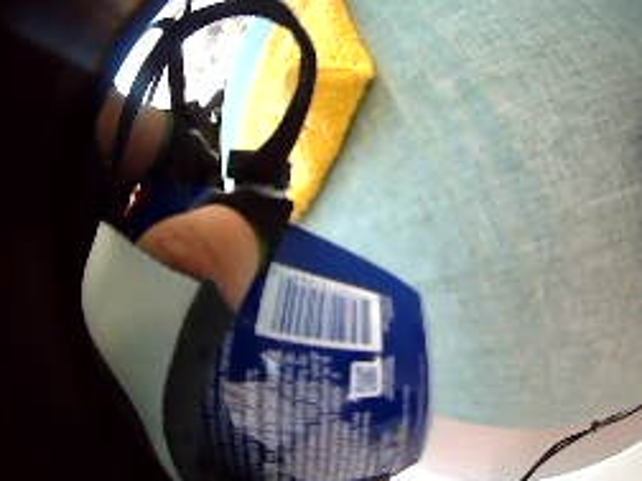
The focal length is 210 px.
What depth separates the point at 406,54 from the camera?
0.286 ft

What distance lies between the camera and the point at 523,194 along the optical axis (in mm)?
60

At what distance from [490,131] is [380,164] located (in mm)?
70

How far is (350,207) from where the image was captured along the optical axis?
155mm

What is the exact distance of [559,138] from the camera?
0.038m

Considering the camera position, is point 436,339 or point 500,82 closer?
point 500,82

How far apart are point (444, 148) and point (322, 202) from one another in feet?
0.376

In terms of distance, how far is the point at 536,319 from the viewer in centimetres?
6.3

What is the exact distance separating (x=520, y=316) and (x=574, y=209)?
66 mm

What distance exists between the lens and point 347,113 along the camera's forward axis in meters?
0.121

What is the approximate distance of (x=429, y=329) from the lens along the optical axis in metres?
0.124

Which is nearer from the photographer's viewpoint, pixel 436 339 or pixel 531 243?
pixel 531 243

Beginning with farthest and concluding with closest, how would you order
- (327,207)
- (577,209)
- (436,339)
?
(327,207) → (436,339) → (577,209)

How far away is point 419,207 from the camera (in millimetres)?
109

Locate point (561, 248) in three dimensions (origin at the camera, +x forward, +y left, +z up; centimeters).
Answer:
(4.8, -10.5, -0.7)

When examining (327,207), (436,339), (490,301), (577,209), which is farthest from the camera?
(327,207)

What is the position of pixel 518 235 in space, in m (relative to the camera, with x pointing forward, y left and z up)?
(0.066, -0.090, 0.001)

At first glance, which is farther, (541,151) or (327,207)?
(327,207)

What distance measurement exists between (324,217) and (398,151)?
0.299 feet

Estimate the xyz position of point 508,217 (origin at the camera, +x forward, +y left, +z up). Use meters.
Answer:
(0.069, -0.085, 0.010)

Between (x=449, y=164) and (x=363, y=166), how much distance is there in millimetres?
62

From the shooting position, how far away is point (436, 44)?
0.070 meters

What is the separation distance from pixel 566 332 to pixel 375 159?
0.161 meters
